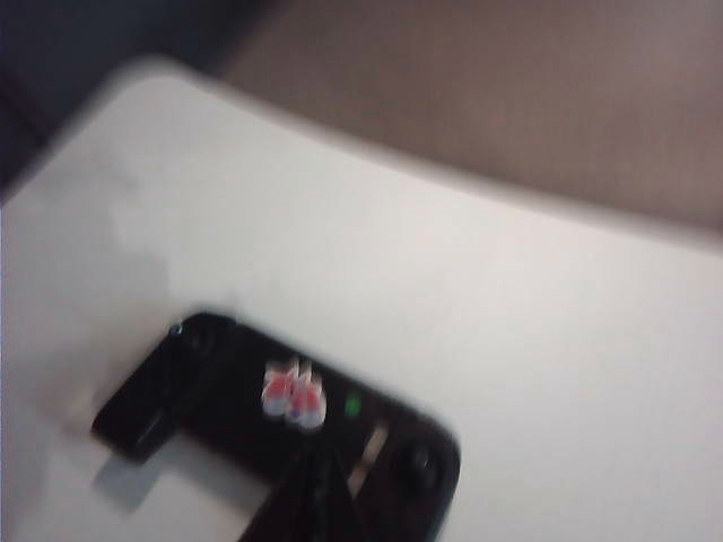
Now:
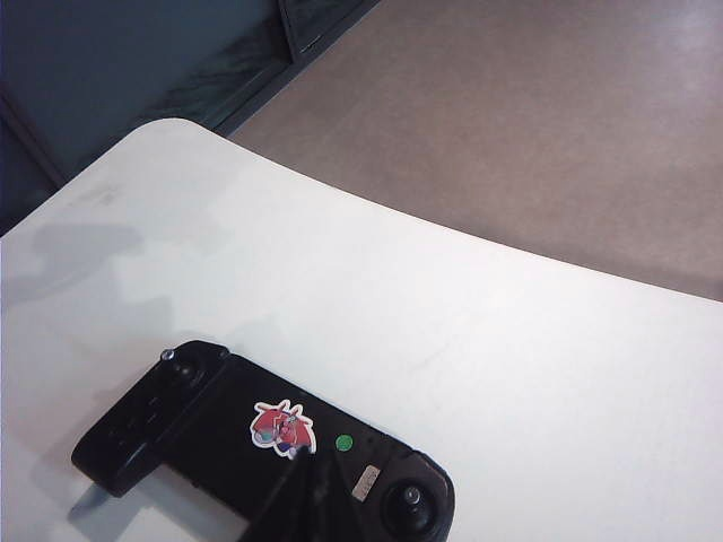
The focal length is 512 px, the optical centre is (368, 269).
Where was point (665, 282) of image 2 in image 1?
[670, 210]
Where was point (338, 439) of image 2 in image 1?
[347, 405]
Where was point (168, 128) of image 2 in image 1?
[156, 74]
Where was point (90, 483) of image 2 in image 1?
[111, 453]
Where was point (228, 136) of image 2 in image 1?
[217, 71]
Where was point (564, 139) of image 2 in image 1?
[569, 60]
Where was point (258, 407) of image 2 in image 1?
[267, 375]
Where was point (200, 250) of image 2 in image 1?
[198, 212]
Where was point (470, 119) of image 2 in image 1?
[471, 40]
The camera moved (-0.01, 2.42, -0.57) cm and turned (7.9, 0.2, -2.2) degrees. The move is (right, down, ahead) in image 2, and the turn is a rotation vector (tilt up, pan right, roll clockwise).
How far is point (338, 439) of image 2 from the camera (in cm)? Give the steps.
Same point in image 1: (347, 405)
Lens distortion: small
With the camera's turn undone = (347, 405) rotated by (-7.9, -0.2, 2.2) degrees = (337, 483)
Shift in y = 483 - 439 = 44 px
Pixels from centre = 483 - 269 = 214 px
Depth = (focal length * move down - pixels from centre * move ahead) / shift = (512 * 2.42 - 214 * (-0.57)) / 44 = (1239.04 - (-121.98)) / 44 = 1361.02 / 44 = 30.9 cm
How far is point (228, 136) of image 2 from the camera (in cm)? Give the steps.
Same point in image 1: (217, 71)
Lens distortion: small
With the camera's turn undone = (217, 71) rotated by (-7.9, -0.2, 2.2) degrees = (228, 143)
Shift in y = 143 - 136 = 7 px, too small to triangulate
Depth by eye ~ 176.9 cm
